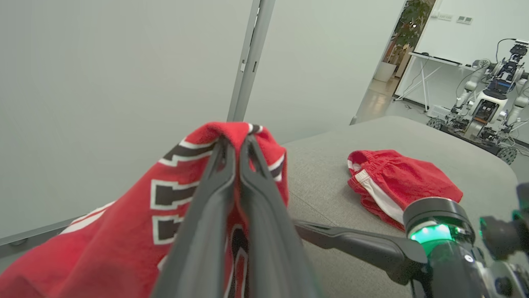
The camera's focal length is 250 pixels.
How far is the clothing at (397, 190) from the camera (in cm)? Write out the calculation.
Actual size ≈ 12.0 cm
Opposite edges: (383, 220), (413, 158)
Size in pixels = sqrt((413 - 383)^2 + (220 - 158)^2) = 69 px
Depth = focal length * actual size / size in pixels = 250 * 12.0 / 69 = 43.5 cm
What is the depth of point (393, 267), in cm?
15.6
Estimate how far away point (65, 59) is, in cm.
46.2
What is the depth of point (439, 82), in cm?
320.0
